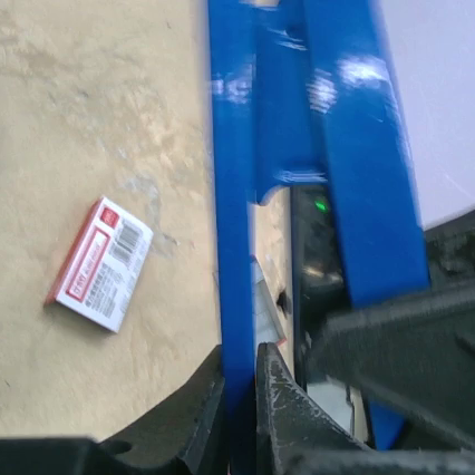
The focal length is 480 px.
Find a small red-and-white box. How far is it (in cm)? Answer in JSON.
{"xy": [93, 289], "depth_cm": 24.7}
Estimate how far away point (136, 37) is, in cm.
34.2
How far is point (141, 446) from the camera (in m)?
0.072
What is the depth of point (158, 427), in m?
0.082
